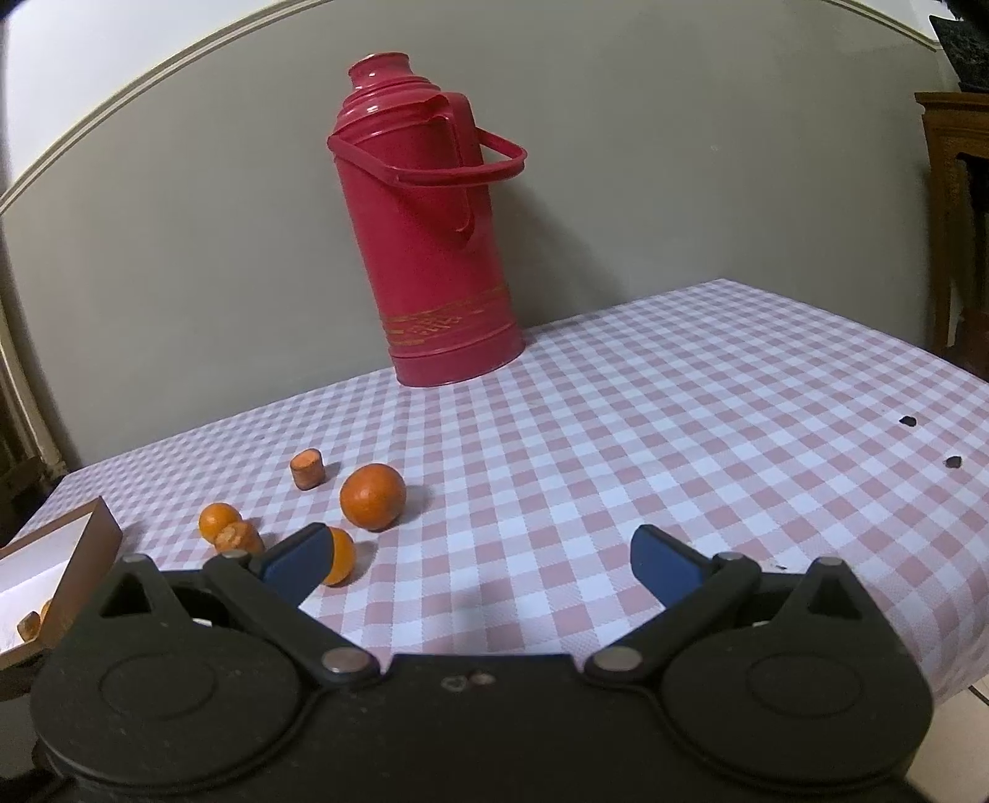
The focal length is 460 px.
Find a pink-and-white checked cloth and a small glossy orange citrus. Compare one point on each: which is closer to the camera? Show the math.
Pink-and-white checked cloth: pixel (722, 414), depth ≈ 29.0 cm
Small glossy orange citrus: pixel (372, 495), depth ≈ 25.9 cm
Depths: 25.9 < 29.0
Closer to the camera: small glossy orange citrus
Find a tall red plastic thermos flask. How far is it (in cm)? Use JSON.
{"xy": [407, 140], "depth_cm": 37.3}
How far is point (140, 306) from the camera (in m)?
0.538
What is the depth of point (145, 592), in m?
0.065
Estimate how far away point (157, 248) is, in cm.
50.9
